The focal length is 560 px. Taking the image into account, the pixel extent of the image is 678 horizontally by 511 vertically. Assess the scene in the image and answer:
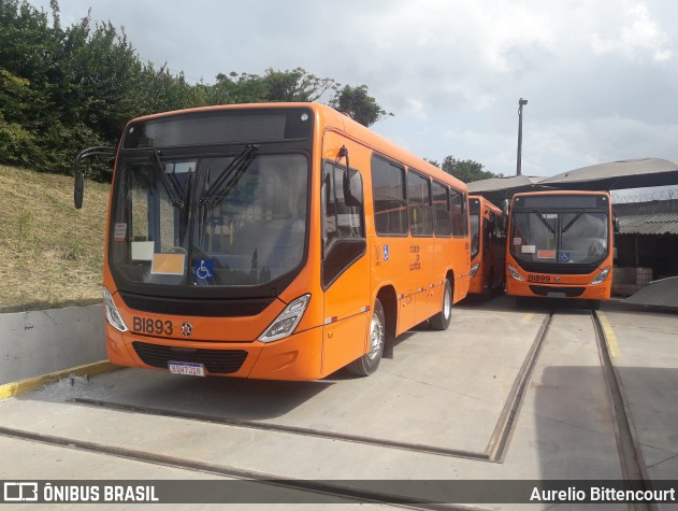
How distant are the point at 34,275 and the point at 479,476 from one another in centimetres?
856

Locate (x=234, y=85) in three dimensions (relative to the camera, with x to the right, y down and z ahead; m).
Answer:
(-6.37, -10.37, 34.26)

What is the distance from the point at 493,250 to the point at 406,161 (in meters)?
9.51

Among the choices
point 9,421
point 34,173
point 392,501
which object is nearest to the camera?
point 392,501

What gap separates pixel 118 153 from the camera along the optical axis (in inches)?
239

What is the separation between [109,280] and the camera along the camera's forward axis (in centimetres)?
589

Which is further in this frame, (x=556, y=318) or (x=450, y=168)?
(x=450, y=168)

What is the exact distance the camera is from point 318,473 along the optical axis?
4.13 m

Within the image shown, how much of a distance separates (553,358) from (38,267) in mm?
8901

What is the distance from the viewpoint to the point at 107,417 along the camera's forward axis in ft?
17.6

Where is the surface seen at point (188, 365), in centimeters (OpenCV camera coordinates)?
(-143, 104, 535)

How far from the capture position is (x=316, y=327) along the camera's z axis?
5192 millimetres

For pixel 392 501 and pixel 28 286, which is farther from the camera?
pixel 28 286

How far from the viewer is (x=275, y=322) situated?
5079 mm

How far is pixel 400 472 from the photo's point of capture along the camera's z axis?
4.13 m

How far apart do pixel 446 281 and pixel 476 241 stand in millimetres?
4892

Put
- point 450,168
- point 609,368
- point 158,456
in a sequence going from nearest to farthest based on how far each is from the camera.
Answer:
point 158,456 < point 609,368 < point 450,168

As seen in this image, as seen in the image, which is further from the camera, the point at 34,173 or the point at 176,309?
the point at 34,173

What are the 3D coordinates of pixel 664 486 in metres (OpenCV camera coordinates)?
(2.28, 1.62, 3.92)

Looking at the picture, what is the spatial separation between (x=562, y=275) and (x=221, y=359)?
10.1 metres

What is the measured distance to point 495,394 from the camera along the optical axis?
617 centimetres

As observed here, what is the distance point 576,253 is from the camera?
43.0ft

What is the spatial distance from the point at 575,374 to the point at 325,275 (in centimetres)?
388
